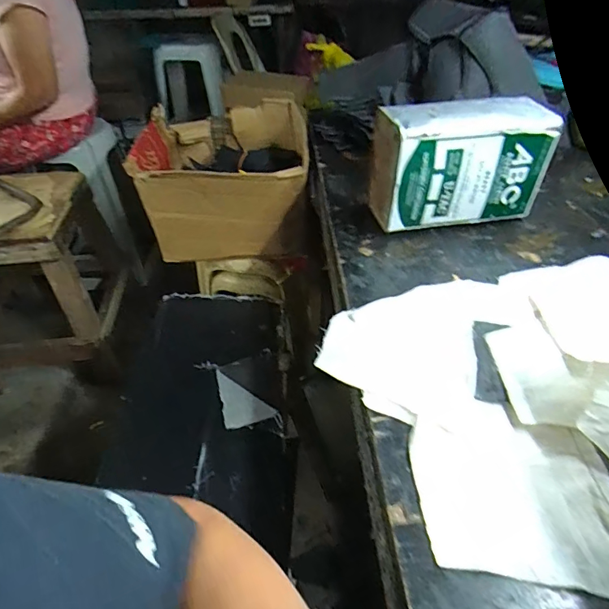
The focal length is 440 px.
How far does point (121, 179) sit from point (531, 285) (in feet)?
4.346

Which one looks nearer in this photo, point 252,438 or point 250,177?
point 252,438

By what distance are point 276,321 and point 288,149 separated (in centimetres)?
54.4

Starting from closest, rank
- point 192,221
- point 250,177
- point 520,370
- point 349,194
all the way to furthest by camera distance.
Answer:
point 520,370 → point 349,194 → point 250,177 → point 192,221

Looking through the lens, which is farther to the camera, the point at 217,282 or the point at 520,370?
the point at 217,282

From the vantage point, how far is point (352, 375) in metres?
0.471

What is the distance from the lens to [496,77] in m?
0.712

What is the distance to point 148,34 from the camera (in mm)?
2242

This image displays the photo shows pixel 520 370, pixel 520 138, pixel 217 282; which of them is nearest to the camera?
pixel 520 370

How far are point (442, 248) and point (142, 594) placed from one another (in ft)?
1.798

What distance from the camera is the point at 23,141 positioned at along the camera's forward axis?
4.468 ft

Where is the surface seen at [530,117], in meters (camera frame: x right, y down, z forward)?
(0.301, -0.248, 0.582)

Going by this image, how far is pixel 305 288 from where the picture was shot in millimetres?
1066

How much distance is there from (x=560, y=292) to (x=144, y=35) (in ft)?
8.106

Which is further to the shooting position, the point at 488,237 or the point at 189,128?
the point at 189,128

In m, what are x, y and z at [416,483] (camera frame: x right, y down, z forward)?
(0.098, 0.158, 0.386)

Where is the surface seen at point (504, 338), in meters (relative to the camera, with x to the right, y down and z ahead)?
(0.223, 0.037, 0.488)

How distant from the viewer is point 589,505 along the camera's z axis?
1.195 ft

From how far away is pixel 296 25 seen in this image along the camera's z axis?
2.256 metres

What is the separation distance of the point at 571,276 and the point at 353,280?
0.270 meters

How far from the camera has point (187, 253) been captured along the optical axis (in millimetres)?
1031

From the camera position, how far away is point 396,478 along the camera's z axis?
15.48 inches

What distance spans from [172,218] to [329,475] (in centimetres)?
74.8
